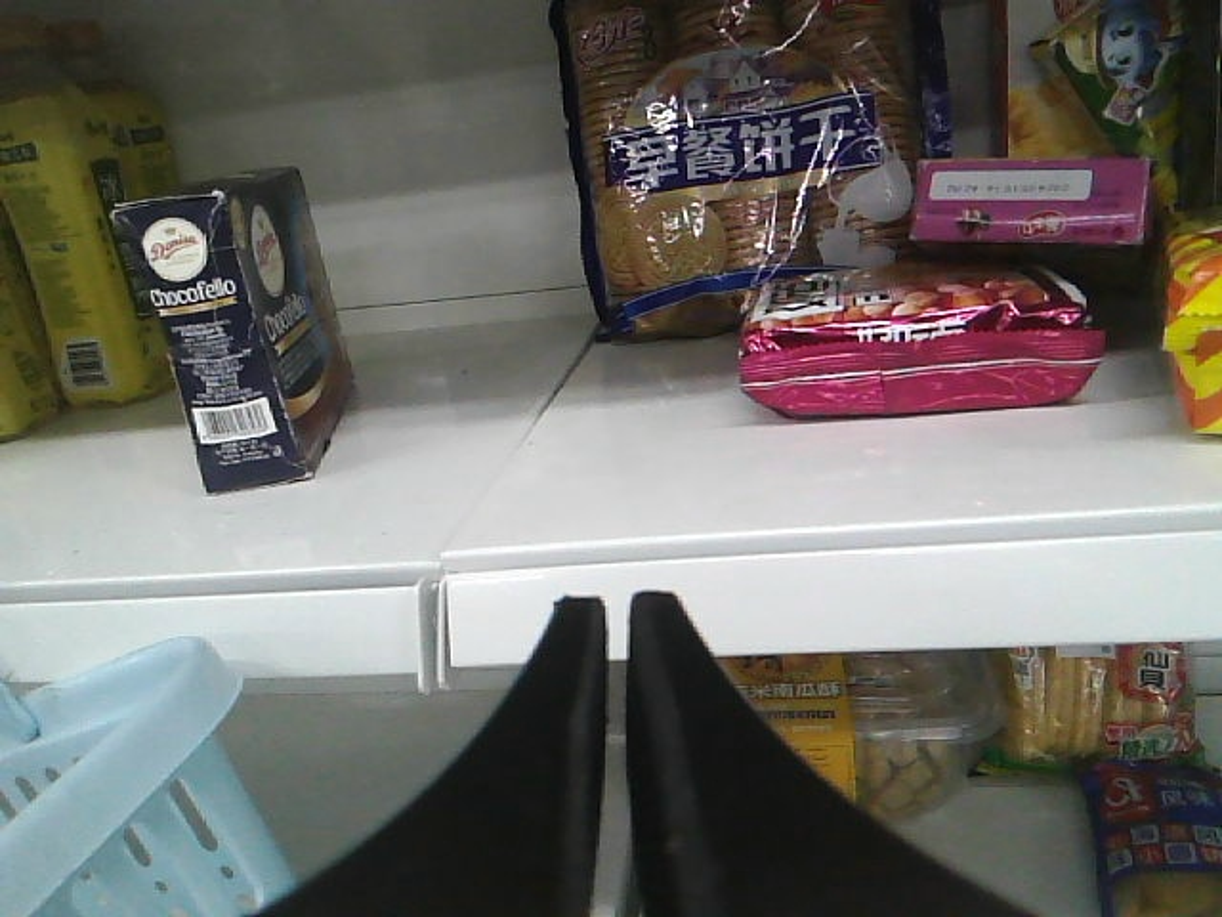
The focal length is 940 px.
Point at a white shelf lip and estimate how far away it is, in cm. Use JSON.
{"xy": [802, 585], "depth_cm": 26.8}
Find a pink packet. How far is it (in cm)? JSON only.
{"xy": [919, 335], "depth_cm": 33.6}
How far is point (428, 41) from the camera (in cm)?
58.4
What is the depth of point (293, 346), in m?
0.416
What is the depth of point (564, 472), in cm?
35.5
